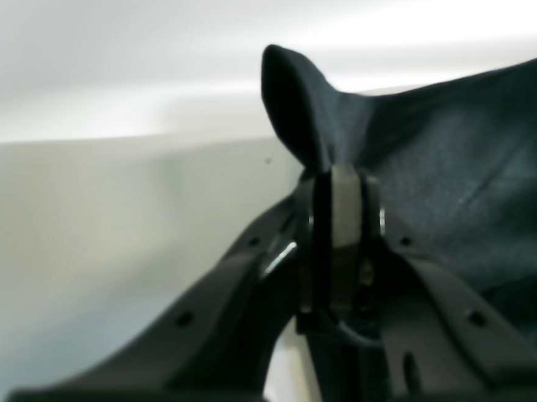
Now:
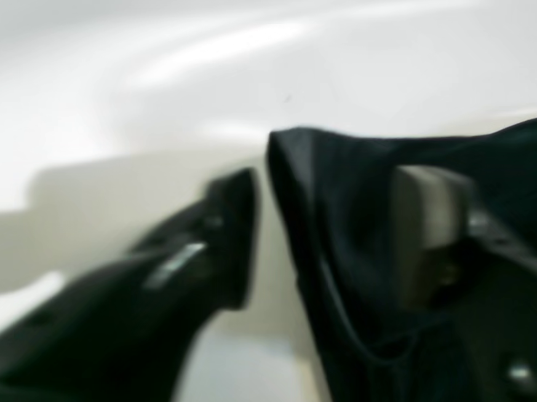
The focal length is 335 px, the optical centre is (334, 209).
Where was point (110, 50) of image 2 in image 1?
[97, 109]
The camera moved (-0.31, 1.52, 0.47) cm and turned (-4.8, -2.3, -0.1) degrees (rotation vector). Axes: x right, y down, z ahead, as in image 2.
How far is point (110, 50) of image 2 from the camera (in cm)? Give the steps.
Match in image 1: (97, 109)
Lens distortion: small
With the camera's turn undone = (97, 109) rotated by (4.8, 2.3, 0.1) degrees = (110, 80)
Shift in y = 80 - 50 = 30 px
Pixels from centre = 80 - 209 = -129 px
Depth = (focal length * move down - pixels from centre * move ahead) / shift = (335 * 1.52 - (-129) * 0.47) / 30 = (509.2 - (-60.63)) / 30 = 569.83 / 30 = 19.0 cm
